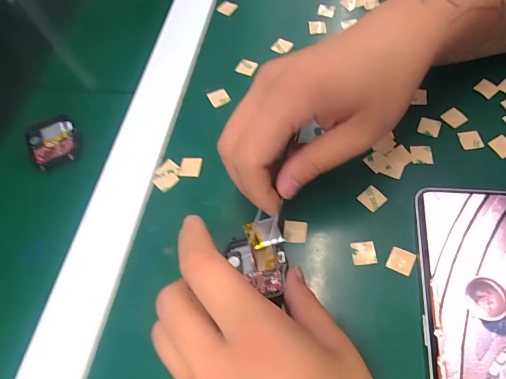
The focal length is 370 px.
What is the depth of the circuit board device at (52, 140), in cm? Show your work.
Endpoints: (28, 152), (77, 133)
Physical span ~ 4.1 cm
Span in the image = sqrt((77 - 28)**2 + (152 - 133)**2) = 53 px
Distance from the camera = focal length * physical span / span in the image = 370 * 4.1 / 53 = 28.6 cm
